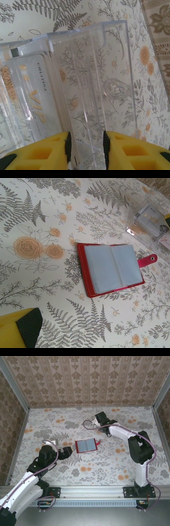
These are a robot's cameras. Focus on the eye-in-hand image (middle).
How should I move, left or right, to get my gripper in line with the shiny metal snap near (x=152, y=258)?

Right.

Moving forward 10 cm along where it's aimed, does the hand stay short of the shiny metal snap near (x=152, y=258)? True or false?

True.

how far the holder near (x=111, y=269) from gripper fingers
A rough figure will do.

19 cm.

